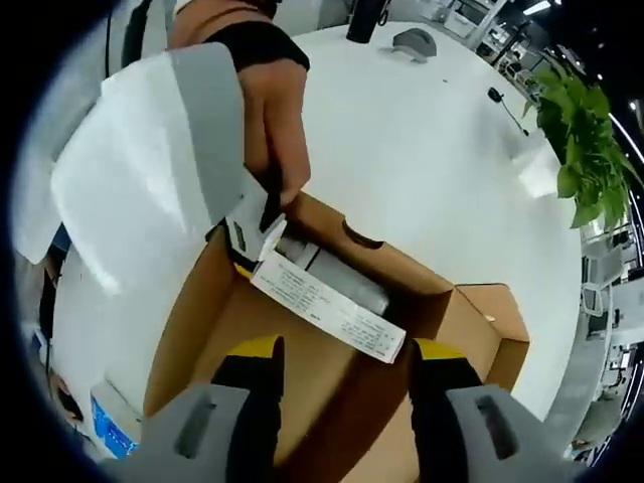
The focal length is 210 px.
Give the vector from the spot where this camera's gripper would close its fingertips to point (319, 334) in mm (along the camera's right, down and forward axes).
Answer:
(-27, 36, 79)

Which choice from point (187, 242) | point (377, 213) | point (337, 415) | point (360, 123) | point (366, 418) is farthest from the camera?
point (360, 123)

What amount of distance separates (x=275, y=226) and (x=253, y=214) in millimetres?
18

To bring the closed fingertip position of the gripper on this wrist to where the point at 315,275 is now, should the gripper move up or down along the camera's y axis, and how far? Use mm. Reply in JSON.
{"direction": "up", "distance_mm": 29}

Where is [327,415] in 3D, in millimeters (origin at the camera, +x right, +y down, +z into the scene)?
(-7, 182, 177)

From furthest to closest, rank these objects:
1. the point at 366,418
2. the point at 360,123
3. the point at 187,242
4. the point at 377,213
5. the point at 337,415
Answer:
1. the point at 360,123
2. the point at 377,213
3. the point at 187,242
4. the point at 337,415
5. the point at 366,418

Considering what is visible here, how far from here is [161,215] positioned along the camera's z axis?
20.3cm

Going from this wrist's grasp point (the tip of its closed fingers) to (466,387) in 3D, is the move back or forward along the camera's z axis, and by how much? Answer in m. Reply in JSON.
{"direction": "back", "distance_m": 0.074}

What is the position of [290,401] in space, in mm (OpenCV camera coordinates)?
(-47, 165, 178)

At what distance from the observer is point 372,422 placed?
130 mm

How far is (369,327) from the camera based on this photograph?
159 millimetres

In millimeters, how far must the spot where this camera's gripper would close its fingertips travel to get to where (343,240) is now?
76

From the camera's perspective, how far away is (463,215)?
0.304 metres

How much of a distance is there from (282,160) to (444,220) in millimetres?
258

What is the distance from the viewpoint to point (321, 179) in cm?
26.2

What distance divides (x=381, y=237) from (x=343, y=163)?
4.53 inches

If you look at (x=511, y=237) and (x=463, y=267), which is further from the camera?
(x=511, y=237)

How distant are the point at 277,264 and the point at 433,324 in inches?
5.43

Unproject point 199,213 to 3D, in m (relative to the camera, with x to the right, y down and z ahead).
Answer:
(-0.162, -0.039, 0.217)

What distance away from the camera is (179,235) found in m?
0.205

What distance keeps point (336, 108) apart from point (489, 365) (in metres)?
0.448

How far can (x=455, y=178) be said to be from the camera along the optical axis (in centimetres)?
32.6

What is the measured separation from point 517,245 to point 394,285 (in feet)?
1.207

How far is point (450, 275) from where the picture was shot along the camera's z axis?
26.4 centimetres

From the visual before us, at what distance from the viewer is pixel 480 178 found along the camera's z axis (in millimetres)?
351

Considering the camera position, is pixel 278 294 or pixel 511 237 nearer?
pixel 278 294
